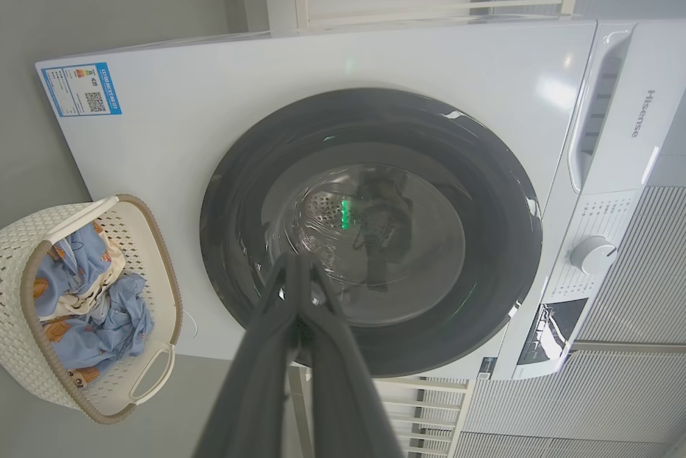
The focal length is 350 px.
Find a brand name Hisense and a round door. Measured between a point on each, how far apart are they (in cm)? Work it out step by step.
Brand name Hisense: pixel (641, 115), depth ≈ 36.7 cm
Round door: pixel (481, 164), depth ≈ 39.6 cm
Difference in the image plane ≈ 18.2 cm
Depth difference = 39.6 - 36.7 = 2.9 cm
Total distance = sqrt(difference in the image plane^2 + depth difference^2) = sqrt(18.2^2 + 2.9^2) = 18.4 cm
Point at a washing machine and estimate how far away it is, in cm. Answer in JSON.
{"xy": [176, 131], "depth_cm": 47.3}
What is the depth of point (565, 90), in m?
0.369
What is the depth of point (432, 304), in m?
0.531
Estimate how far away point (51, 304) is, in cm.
40.2
